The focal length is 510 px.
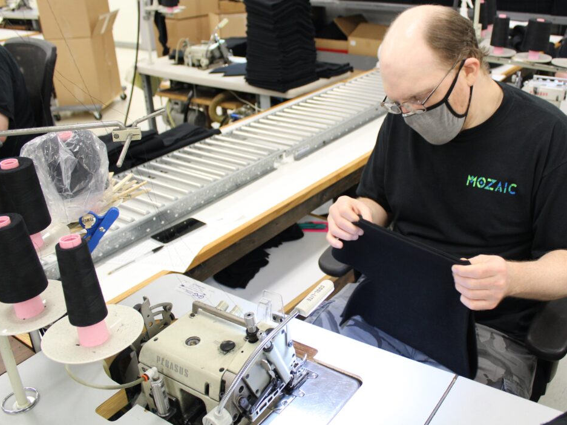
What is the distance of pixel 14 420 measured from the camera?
0.90 metres

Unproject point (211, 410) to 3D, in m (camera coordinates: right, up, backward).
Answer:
(-0.12, -0.33, -0.85)

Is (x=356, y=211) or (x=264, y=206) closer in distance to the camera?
(x=356, y=211)

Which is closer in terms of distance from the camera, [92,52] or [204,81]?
[92,52]

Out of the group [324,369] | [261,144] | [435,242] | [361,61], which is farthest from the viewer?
[361,61]

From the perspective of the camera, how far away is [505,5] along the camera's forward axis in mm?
4137

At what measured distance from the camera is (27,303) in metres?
0.85

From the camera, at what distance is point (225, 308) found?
1073 mm

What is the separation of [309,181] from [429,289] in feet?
2.61

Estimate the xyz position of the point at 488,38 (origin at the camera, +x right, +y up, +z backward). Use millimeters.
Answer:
(988, 842, -2472)

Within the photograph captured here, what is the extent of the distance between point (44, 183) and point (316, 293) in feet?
2.62

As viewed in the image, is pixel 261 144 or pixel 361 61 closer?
pixel 261 144

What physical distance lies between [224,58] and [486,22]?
5.40 ft

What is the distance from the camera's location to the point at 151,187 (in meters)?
1.68

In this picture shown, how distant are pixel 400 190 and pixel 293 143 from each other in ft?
2.30

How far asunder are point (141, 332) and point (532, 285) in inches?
31.9

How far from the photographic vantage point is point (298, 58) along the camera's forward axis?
288 centimetres

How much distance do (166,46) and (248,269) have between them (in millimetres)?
2391

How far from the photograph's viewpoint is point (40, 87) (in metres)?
2.04

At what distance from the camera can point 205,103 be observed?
129 inches

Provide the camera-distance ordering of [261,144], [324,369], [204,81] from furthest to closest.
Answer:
[204,81] → [261,144] → [324,369]

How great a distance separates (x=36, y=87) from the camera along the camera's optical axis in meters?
2.09

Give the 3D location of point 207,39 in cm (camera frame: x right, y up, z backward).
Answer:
(-63, 145, -431)
